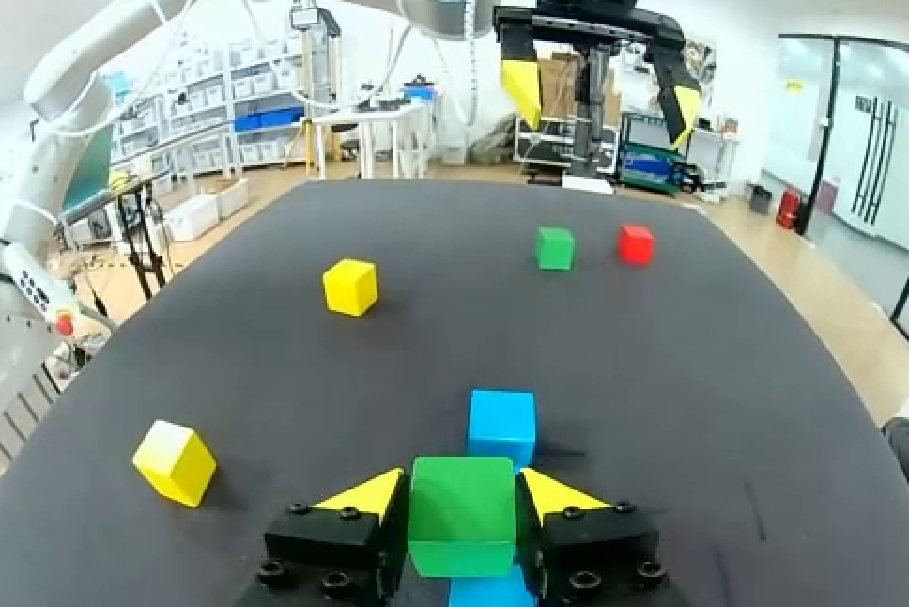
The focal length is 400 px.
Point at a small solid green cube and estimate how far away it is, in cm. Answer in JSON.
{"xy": [461, 523], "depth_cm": 9.3}
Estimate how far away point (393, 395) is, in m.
0.227
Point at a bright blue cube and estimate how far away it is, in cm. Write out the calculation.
Pixel: (502, 421)
Edges: (468, 429), (536, 429)
Span in the image = 536 - 468 = 68 px
True span ≈ 3.0 cm
Depth = focal length × true span / span in the image = 400 × 3.0 / 68 = 17.6 cm
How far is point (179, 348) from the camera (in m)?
0.247
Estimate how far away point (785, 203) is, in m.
3.126
